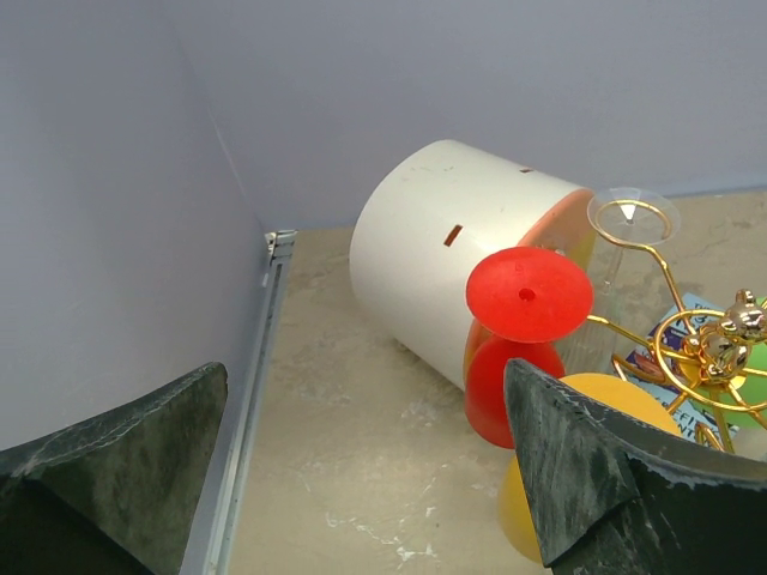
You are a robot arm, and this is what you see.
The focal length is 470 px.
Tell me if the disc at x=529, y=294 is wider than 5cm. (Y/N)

Y

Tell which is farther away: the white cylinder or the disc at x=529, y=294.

white cylinder

